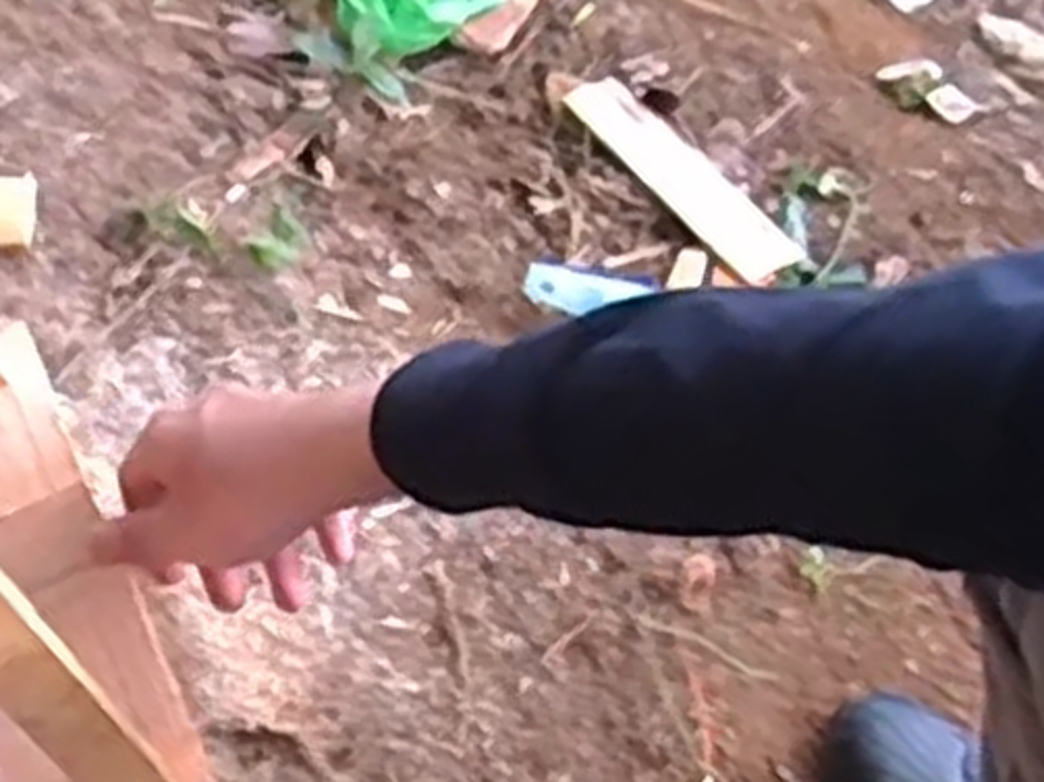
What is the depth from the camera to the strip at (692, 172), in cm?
108.9
